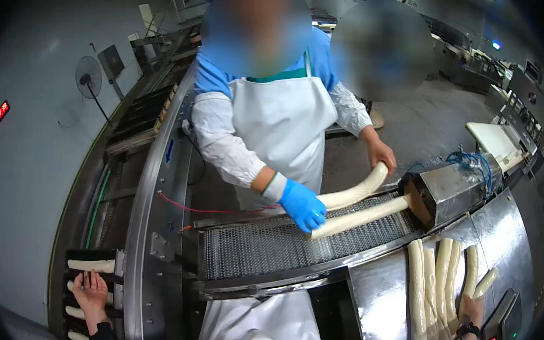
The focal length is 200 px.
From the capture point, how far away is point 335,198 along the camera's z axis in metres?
0.538

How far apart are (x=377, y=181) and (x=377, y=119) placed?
1.733m

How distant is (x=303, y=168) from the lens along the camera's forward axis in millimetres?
650

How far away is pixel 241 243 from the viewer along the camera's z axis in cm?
54.0

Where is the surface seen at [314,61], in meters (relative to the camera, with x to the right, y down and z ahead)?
(0.116, -0.293, 0.471)

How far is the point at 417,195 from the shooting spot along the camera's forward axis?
0.516m

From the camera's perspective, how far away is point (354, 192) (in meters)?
0.535

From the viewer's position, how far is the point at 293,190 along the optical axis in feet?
1.483

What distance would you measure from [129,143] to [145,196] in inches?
14.69

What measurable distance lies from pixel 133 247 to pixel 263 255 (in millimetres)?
426

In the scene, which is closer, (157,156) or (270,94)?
(270,94)

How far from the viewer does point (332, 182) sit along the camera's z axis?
5.145 feet

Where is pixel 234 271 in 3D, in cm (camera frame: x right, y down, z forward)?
(-10.4, 27.9, 48.6)

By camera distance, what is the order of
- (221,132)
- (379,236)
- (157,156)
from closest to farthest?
1. (221,132)
2. (379,236)
3. (157,156)

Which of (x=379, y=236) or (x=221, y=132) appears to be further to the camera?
(x=379, y=236)

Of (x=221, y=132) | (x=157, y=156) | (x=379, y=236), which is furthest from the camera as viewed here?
(x=157, y=156)

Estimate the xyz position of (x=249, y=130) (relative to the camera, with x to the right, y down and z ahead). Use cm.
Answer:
(-6.0, -10.3, 50.9)

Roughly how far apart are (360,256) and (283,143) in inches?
15.27

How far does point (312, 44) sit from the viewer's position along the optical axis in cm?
45.2

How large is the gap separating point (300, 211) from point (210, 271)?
1.009ft

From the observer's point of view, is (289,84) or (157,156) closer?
(289,84)

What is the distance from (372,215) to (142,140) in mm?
986

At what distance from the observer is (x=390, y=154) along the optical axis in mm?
535
